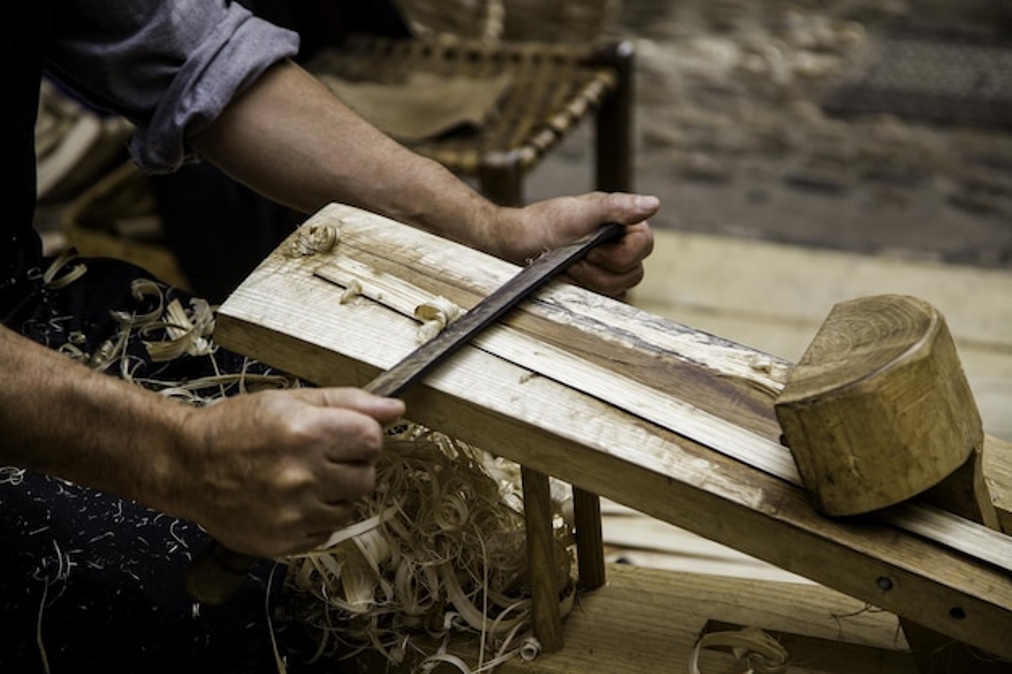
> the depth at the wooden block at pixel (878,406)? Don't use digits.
one hundred twenty-one centimetres
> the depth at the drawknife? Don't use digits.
one hundred twenty-seven centimetres
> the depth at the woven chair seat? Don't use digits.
two hundred forty-four centimetres
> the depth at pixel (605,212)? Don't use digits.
one hundred fifty centimetres
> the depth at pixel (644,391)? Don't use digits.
one hundred thirty-two centimetres
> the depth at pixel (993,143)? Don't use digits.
three hundred thirty-two centimetres
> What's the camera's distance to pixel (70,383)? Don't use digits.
one hundred thirty centimetres
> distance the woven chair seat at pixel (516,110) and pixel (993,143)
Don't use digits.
one hundred seventeen centimetres
